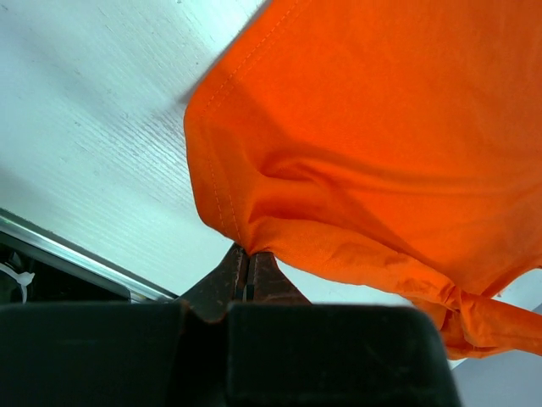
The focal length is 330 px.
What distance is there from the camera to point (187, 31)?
0.174m

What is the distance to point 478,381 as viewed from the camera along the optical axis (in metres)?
0.723

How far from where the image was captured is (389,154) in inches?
11.03

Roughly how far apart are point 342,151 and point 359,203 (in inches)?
2.47

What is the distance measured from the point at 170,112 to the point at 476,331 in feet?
1.430

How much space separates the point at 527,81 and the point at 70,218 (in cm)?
38.3

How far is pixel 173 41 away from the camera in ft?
0.572

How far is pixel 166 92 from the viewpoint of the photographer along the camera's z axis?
0.617 ft

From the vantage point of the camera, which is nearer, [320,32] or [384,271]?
[320,32]

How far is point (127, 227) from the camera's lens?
0.752 ft

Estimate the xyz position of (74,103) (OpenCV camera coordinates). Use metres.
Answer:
(-0.101, -0.055, 0.174)

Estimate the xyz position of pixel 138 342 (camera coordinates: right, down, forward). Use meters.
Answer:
(-0.012, 0.013, 0.032)

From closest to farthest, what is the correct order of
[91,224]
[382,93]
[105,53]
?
[105,53], [91,224], [382,93]

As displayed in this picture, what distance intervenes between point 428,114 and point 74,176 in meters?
0.267

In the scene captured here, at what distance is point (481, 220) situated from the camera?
395 millimetres

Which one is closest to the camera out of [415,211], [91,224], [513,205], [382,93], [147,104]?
[147,104]

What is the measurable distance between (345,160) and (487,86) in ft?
0.457

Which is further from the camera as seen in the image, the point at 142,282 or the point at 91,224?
the point at 142,282

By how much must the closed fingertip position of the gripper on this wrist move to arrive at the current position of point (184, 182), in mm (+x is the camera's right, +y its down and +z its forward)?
(-49, -33, 76)

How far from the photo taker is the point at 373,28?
21.3 centimetres

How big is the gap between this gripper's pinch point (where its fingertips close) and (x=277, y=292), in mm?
67

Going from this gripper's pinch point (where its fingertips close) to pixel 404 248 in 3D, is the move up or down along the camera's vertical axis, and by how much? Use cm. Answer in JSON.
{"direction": "down", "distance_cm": 2.8}

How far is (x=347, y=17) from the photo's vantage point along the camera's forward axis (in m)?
0.202

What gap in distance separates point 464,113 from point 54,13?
30.2cm

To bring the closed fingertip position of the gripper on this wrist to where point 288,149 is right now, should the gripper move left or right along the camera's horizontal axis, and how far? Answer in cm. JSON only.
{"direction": "right", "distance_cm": 2.2}

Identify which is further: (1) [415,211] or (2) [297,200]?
(1) [415,211]

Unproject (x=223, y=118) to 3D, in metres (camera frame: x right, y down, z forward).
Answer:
(-0.026, -0.055, 0.208)
